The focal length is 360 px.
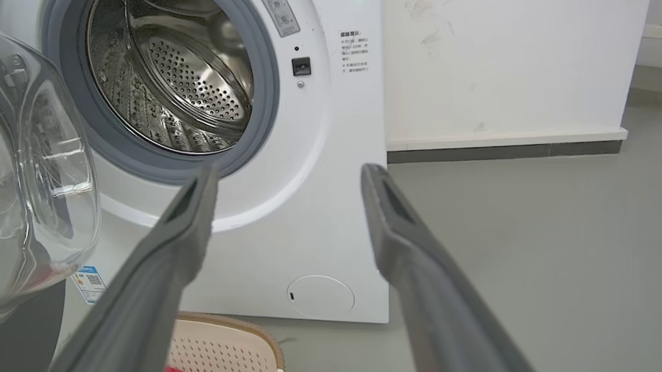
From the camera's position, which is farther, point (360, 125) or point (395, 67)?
point (395, 67)

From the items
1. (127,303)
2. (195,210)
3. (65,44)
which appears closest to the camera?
(127,303)

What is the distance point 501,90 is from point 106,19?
96.2 centimetres

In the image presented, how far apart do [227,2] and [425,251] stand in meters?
0.405

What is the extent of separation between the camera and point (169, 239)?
8.1cm

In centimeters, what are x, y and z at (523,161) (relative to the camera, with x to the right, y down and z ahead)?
(54.4, -7.3, 110.5)

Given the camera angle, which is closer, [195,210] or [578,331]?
[195,210]

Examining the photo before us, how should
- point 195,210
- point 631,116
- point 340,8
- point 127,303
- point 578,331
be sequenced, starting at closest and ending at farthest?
point 127,303
point 195,210
point 340,8
point 578,331
point 631,116

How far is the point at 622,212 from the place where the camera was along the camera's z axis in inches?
35.13

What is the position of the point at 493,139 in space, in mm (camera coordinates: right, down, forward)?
(448, -134, 1074)

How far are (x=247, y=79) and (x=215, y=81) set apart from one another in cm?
7.6

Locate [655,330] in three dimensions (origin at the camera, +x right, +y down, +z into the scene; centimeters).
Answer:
(52.0, 23.3, 65.0)

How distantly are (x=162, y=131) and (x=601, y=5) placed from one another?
1055 mm

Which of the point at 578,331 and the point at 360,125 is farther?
the point at 578,331

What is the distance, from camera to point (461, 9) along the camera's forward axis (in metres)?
0.898

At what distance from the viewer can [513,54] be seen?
95.5 cm

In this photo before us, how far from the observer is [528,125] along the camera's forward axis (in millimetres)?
1056

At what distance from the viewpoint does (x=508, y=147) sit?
3.571ft

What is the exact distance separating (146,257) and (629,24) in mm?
1203

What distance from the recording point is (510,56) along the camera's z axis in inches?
37.67

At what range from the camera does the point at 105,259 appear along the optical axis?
0.623 meters

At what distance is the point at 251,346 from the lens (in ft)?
1.735

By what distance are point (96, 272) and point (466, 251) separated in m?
0.749
